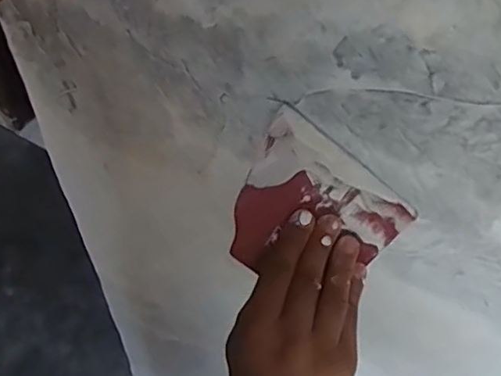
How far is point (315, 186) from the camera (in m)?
0.382
